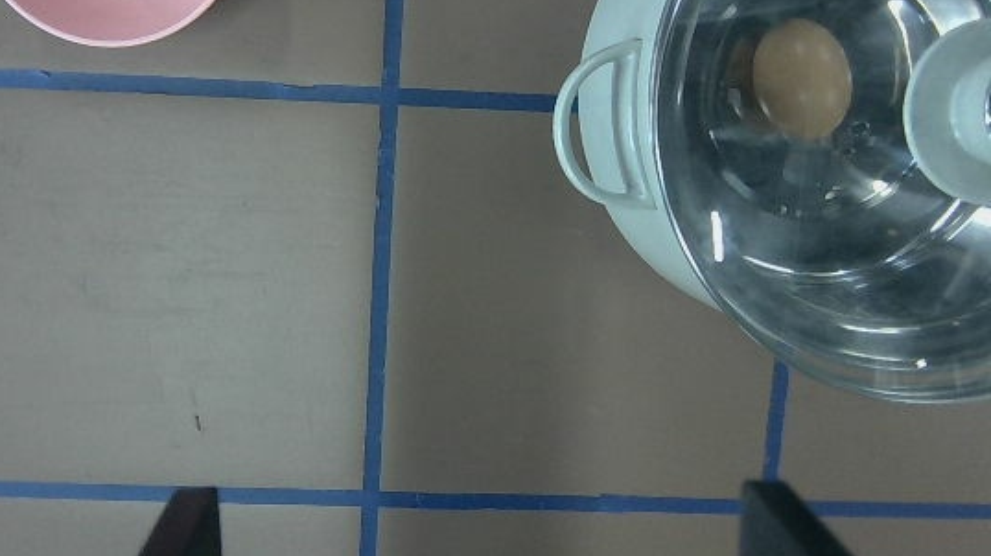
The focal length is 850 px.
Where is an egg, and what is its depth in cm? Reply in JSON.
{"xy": [800, 61], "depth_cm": 40.9}
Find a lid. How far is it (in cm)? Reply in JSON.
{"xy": [833, 231], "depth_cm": 43.8}
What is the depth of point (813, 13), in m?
0.437
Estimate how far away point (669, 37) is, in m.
0.351
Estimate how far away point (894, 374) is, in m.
0.375
